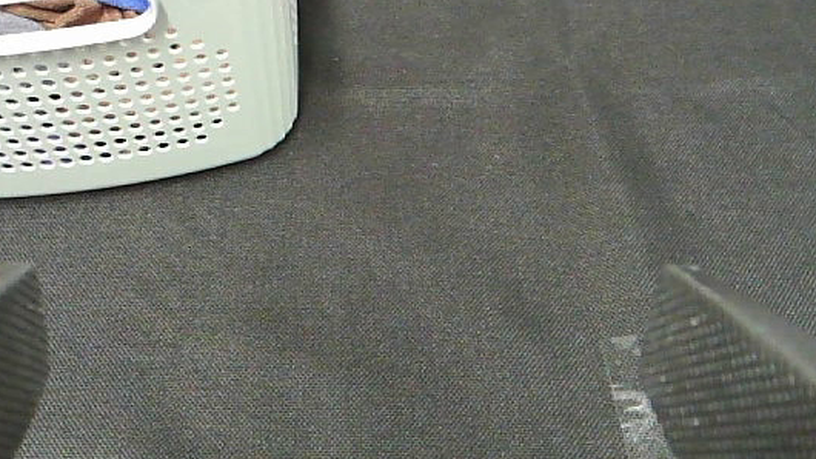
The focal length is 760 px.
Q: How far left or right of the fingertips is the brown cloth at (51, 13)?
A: 17.6 centimeters to the left.
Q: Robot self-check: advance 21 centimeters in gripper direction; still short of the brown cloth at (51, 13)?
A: Yes.
